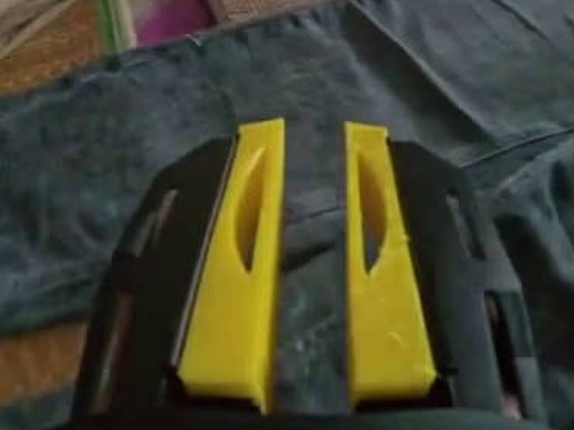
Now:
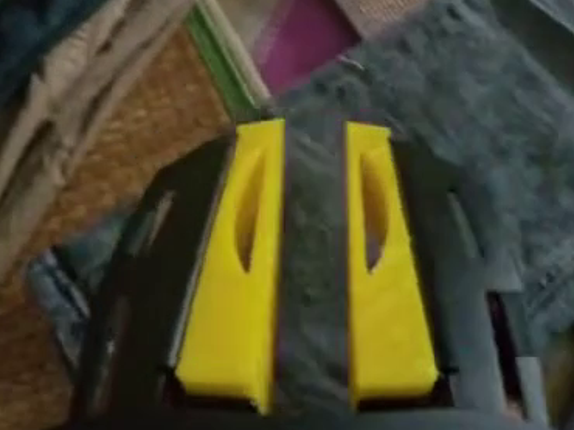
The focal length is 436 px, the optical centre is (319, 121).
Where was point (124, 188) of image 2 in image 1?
[20, 82]
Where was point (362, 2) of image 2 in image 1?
[226, 0]
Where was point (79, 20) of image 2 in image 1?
out of view
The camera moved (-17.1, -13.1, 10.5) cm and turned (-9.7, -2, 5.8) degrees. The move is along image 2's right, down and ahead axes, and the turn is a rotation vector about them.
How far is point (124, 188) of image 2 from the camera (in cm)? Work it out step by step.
In image 1: (20, 82)
Lens distortion: too large to triangulate
Depth by eye: about 30.0 cm
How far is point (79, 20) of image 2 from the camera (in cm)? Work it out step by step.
In image 1: out of view, so can't triangulate
Depth by eye: about 30.8 cm
